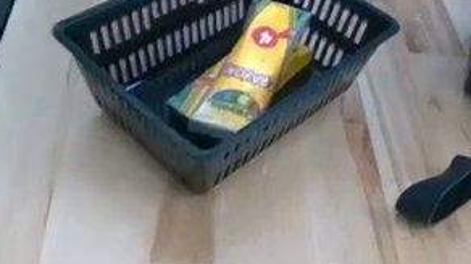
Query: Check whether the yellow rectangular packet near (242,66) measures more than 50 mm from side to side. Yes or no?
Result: no
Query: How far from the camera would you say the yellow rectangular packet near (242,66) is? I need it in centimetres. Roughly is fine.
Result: Estimated at 28 cm.
